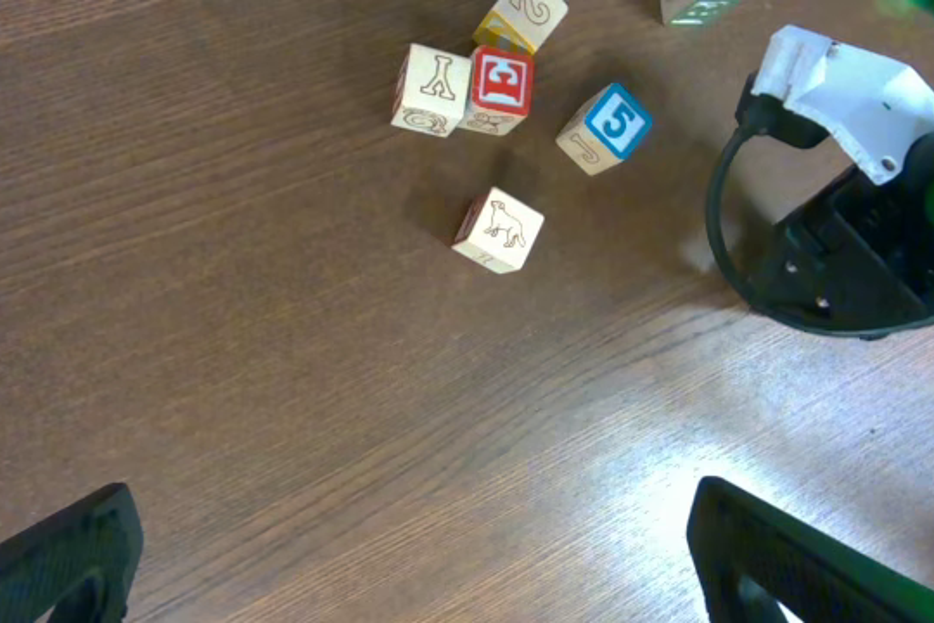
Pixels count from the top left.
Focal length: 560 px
In camera-relative terms, what left/right, up/down and forward/back movement carries the plain block @ (429, 90) to the position of the lone animal block @ (498, 225)? (in metres) Answer: 0.033 meters right, 0.062 meters down and 0.007 meters forward.
Does the gripper move toward the red block @ (502, 87) when it travels right? Write 1 for yes and 0 for no. Answer: 1
Ignoring horizontal offset, is the red block @ (502, 87) down or up from the lone animal block @ (498, 225) in the frame? Answer: Up.
If we drive the gripper forward 0.37 meters, do the fingertips go past the point where they'd be even with the red block @ (502, 87)? Write 1 for yes and 0 for no. Answer: 1
